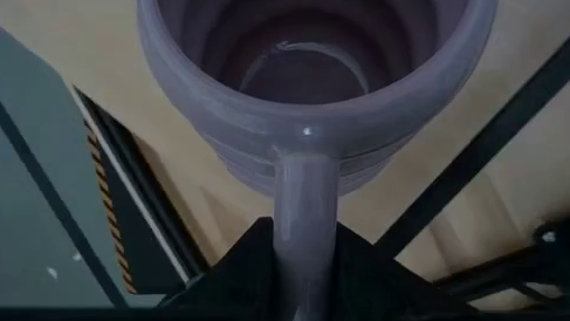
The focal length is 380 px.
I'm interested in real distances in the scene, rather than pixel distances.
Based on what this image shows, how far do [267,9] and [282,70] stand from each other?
0.028 m

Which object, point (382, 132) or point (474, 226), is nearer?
point (382, 132)

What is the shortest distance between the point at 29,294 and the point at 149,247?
5.312 ft

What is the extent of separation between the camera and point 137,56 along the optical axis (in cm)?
22.2

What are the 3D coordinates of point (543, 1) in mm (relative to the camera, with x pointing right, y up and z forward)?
(115, 71, 175)

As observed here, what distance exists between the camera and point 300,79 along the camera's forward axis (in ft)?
0.538

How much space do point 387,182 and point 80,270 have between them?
163.7cm

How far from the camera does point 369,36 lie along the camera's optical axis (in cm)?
15.1

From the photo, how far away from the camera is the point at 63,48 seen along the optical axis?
0.761 ft

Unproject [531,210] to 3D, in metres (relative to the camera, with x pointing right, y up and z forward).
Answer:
(0.209, -0.042, 0.327)

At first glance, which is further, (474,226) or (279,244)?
(474,226)

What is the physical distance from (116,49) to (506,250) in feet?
1.140

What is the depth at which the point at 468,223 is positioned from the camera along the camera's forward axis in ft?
1.116

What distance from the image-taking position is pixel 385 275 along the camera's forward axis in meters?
0.070

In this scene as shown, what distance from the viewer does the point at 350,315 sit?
0.075 meters

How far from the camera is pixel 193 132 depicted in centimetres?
22.2

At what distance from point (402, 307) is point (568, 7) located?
18.0cm

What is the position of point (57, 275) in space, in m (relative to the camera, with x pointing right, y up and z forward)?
(-0.959, -0.487, 1.533)

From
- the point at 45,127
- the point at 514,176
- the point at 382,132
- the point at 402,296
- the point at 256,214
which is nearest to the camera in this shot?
the point at 402,296

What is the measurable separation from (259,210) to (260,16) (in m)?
0.113

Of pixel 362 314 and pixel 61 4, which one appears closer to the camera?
pixel 362 314

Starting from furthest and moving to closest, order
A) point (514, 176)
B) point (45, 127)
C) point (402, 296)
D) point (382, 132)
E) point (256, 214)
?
point (45, 127) > point (514, 176) > point (256, 214) > point (382, 132) > point (402, 296)

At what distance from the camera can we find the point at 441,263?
351 millimetres
